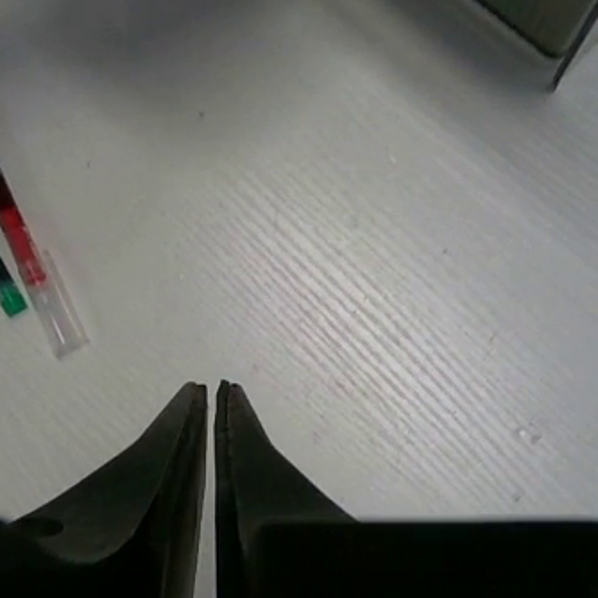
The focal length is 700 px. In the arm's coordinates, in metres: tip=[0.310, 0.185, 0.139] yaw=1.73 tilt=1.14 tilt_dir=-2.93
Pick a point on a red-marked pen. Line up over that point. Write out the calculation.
Red-marked pen: pixel (36, 269)
Going straight down, the gripper lands at: (260, 446)
Gap right in the picture ≈ -0.092 m
Gap up in the picture ≈ 0.070 m
Picture right, in the arm's axes = (cos(yaw), sin(yaw)) = (cos(1.73), sin(1.73)) = (-0.159, 0.987)
Picture up, in the arm's axes = (-sin(yaw), cos(yaw)) = (-0.987, -0.159)
Move = gap right · picture right + gap up · picture up = -0.092 · (-0.159, 0.987) + 0.070 · (-0.987, -0.159) = (-0.054, -0.102) m
Goal = tip + move = (0.310, 0.185) + (-0.054, -0.102) = (0.256, 0.083) m
Length of the move = √((-0.054)² + (-0.102)²) = 0.115 m
Lined up before moving (within 0.02 m)? 0.115 ≥ 0.02, so no
